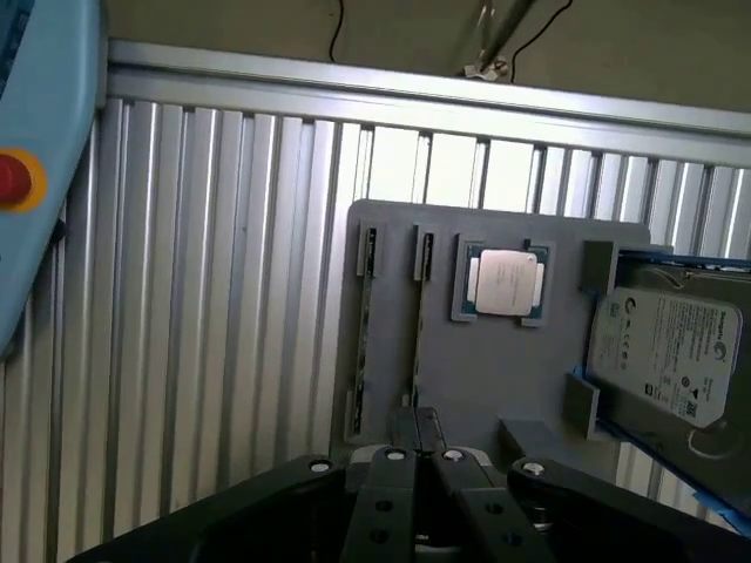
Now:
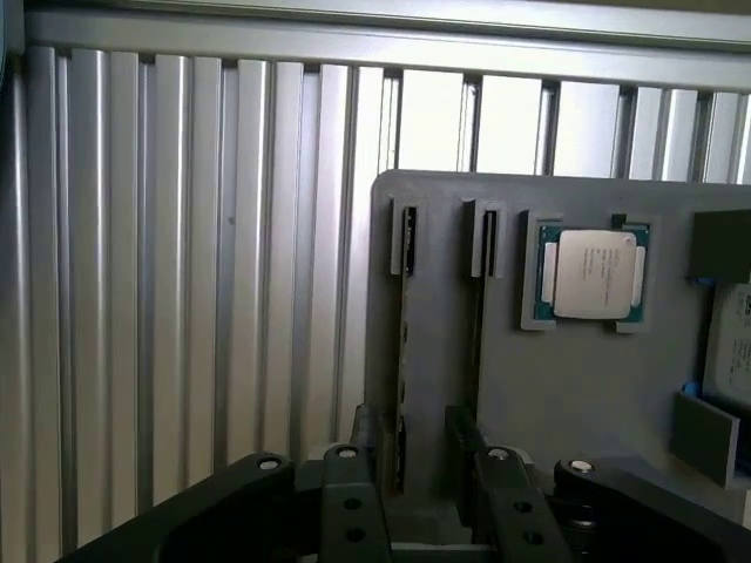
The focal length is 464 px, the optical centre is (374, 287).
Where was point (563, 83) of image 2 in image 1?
[492, 141]
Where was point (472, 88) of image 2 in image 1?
[427, 140]
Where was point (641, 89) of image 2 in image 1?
[549, 148]
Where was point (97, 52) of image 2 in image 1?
[153, 104]
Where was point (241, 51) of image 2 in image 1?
[257, 107]
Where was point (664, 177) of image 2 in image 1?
[566, 212]
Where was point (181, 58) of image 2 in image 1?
[213, 111]
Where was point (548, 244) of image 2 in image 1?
[473, 259]
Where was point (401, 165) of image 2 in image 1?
[371, 196]
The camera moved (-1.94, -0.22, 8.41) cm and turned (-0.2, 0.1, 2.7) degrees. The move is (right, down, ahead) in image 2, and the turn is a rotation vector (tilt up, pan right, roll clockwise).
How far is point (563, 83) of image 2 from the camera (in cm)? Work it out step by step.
In image 1: (492, 141)
Lens distortion: small
Corrected for the turn = (492, 141) rotated by (0.2, -0.1, -2.7) degrees = (484, 134)
Parallax in x = 484 - 563 = -79 px
Pixels from centre = 484 - 374 = 110 px
Depth = (focal length * move right - pixels from centre * move ahead) / parallax = (464 * (-1.94) - 110 * 8.41) / (-79) = (-900.16 - 925.1) / (-79) = -1825.26 / (-79) = 23.1 cm
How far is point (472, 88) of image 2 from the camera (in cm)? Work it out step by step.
In image 1: (427, 140)
Lens distortion: small
Corrected for the turn = (427, 140) rotated by (0.2, -0.1, -2.7) degrees = (419, 136)
Parallax in x = 419 - 472 = -53 px
Pixels from centre = 419 - 374 = 45 px
Depth = (focal length * move right - pixels from centre * move ahead) / parallax = (464 * (-1.94) - 45 * 8.41) / (-53) = (-900.16 - 378.45) / (-53) = -1278.61 / (-53) = 24.1 cm
